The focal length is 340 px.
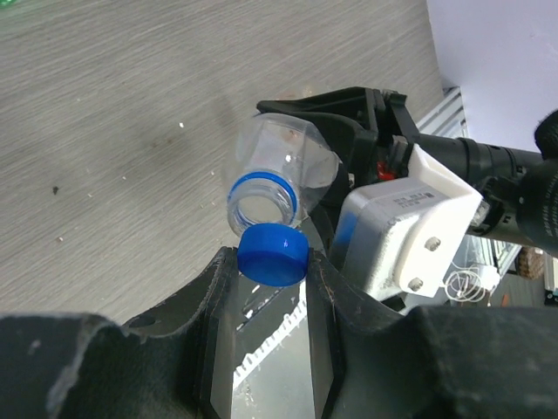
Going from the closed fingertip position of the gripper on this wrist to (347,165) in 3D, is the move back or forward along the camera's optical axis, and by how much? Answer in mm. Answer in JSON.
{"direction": "forward", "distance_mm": 24}

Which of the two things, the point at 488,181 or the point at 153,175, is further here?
the point at 153,175

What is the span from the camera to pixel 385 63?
1.804ft

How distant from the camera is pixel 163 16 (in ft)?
1.098

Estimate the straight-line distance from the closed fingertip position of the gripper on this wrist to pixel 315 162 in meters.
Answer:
0.070

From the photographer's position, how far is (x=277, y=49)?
0.421 metres

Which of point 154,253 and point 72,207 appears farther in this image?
point 154,253

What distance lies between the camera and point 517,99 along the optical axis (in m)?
0.629

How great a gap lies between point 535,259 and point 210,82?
1.762 m

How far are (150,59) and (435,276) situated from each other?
1.063 ft

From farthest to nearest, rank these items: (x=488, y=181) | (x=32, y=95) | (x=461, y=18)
(x=461, y=18) > (x=32, y=95) > (x=488, y=181)

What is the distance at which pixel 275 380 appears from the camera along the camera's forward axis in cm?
48.7

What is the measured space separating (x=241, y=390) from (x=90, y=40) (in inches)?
17.12

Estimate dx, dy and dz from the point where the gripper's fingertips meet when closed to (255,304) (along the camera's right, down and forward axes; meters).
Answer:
(-0.028, 0.104, 0.301)

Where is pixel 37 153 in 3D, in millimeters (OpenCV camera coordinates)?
(-206, -49, 287)

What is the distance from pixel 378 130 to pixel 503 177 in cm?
7.2

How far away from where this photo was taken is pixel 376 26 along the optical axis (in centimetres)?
52.6

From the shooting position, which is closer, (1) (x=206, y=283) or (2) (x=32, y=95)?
(1) (x=206, y=283)

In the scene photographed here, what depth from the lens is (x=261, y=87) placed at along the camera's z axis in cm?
41.4

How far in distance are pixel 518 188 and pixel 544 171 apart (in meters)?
0.017

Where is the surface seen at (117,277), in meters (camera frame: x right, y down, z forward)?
(-0.163, 0.066, 0.341)

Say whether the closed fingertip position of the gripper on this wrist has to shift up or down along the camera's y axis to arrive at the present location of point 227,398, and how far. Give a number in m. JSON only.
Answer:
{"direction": "down", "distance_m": 0.032}

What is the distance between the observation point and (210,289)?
0.094 metres

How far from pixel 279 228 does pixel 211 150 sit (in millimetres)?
273

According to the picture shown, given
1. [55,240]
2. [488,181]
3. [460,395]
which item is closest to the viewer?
[460,395]

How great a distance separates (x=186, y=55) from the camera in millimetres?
353

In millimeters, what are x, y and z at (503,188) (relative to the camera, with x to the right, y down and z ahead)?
(121, -13, 183)
